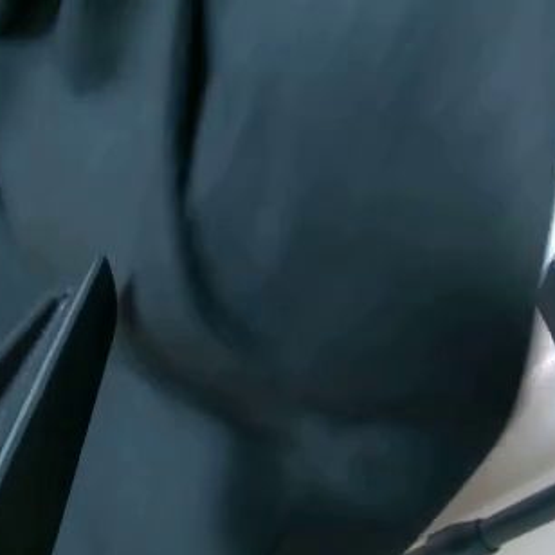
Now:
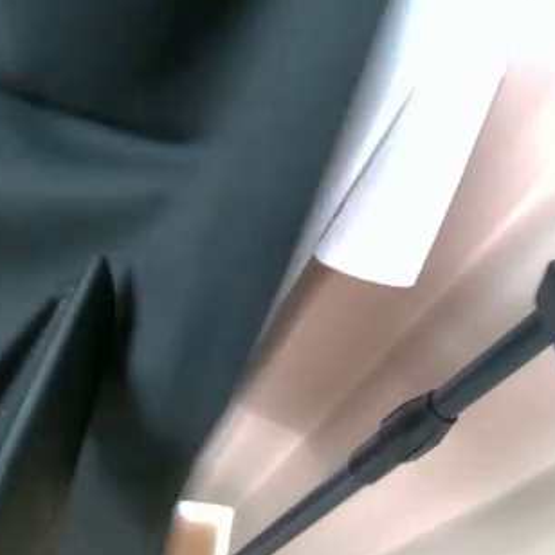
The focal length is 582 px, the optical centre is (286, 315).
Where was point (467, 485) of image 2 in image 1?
out of view
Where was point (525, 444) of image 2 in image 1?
out of view
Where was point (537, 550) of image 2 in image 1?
out of view
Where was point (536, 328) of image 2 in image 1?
out of view
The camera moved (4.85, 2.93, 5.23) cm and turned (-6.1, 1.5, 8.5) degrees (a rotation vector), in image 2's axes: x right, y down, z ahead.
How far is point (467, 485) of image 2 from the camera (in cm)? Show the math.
Match in image 1: out of view, so can't triangulate
Estimated depth ≈ 66.4 cm
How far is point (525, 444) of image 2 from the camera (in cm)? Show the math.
Match in image 1: out of view, so can't triangulate
Estimated depth ≈ 58.4 cm
